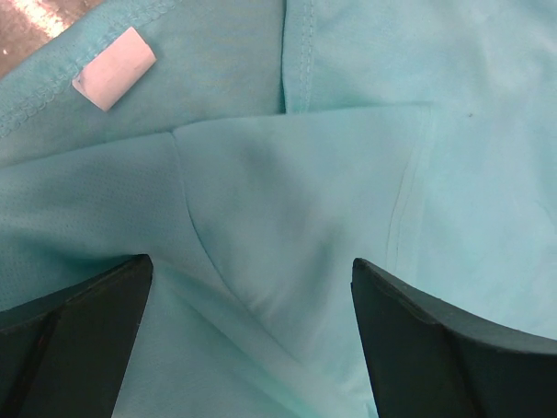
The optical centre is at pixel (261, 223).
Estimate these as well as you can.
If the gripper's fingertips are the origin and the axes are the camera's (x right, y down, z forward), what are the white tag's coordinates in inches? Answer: (-1.8, -2.7, -1.0)
